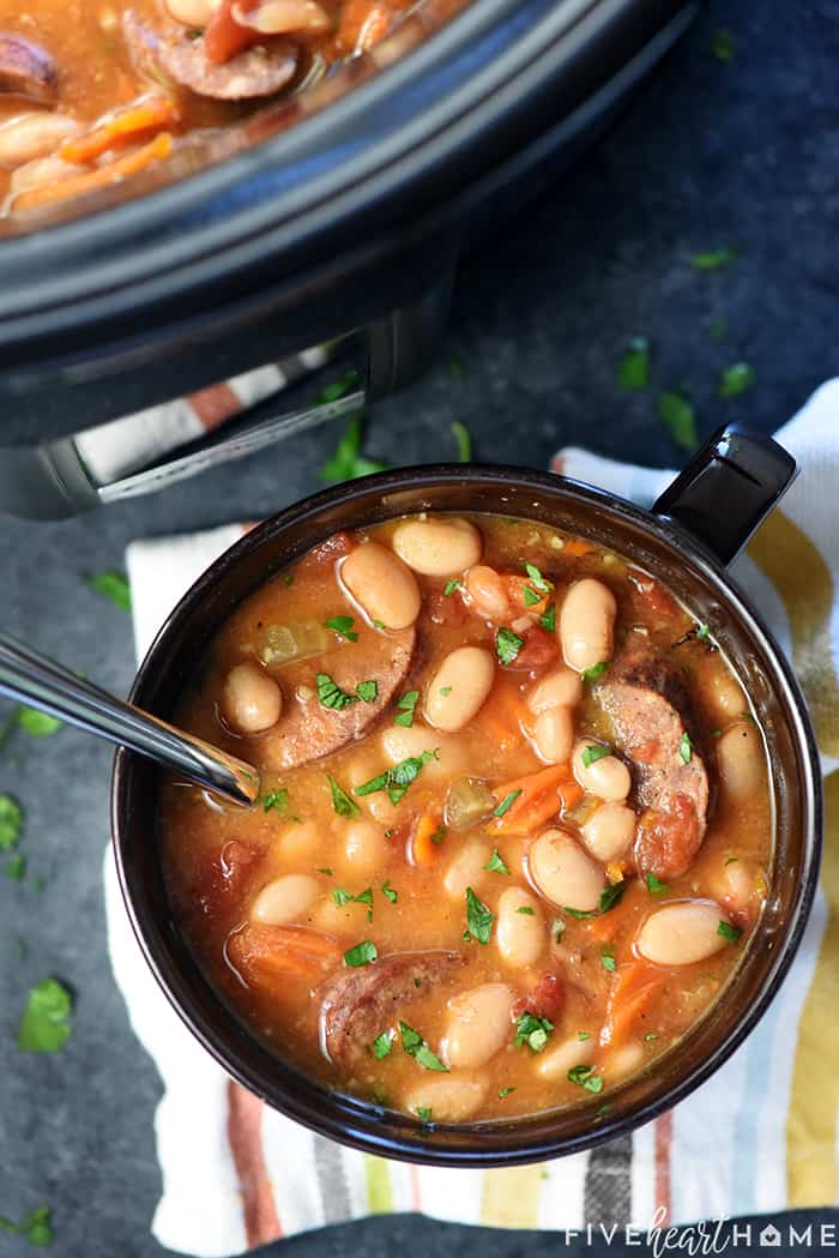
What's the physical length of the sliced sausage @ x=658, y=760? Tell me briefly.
4.1 cm or so.

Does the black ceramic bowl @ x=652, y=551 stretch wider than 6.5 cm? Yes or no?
Yes

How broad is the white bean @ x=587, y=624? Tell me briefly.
The white bean @ x=587, y=624: about 1.0 cm.

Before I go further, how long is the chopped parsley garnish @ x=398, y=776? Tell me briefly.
Around 1.8 cm long.

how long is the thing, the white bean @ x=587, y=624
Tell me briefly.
Around 1.7 cm, longest side.

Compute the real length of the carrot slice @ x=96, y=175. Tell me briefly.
2.6 cm, roughly.

